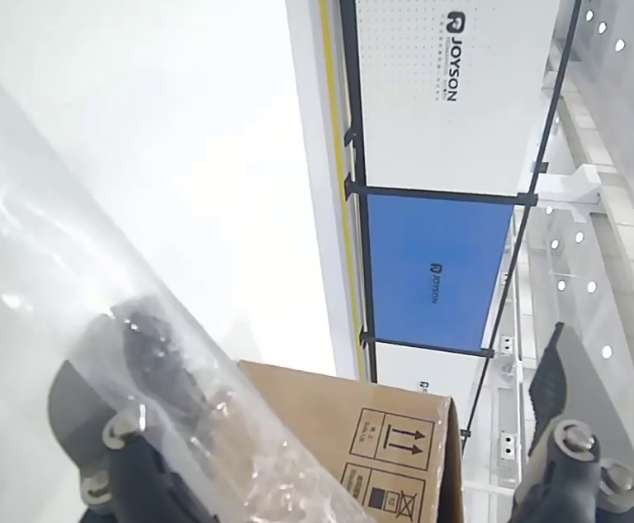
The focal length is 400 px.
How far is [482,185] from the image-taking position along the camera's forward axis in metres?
2.328

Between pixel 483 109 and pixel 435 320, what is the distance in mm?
1662

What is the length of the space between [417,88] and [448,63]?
195 mm

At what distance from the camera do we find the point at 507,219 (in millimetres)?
2404

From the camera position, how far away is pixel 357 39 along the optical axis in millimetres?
2098

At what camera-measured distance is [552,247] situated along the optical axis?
981.5 cm

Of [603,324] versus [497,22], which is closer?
[497,22]

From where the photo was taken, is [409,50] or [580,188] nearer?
[409,50]

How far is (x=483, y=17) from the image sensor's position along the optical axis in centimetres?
185.0

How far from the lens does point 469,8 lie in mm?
1848

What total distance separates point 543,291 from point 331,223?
8.779 m

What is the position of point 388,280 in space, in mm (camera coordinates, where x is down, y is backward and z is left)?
(146, -3013, -554)

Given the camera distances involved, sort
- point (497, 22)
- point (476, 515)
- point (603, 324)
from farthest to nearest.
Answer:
point (603, 324)
point (476, 515)
point (497, 22)

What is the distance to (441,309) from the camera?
3.040m

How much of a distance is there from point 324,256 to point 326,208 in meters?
0.282

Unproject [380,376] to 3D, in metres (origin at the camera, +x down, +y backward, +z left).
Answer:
(1.147, -3.821, -0.642)

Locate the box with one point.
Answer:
(393,439)

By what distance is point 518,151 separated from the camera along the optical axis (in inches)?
84.43
